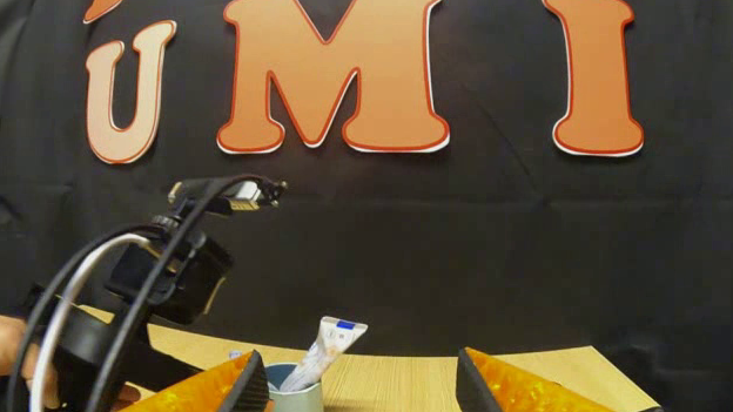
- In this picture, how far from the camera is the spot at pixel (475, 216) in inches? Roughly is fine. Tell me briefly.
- Around 20in.
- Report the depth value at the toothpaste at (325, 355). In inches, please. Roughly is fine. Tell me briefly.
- It's 13in away.
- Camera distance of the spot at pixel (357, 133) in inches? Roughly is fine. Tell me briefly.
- The spot at pixel (357, 133) sits about 20in away.
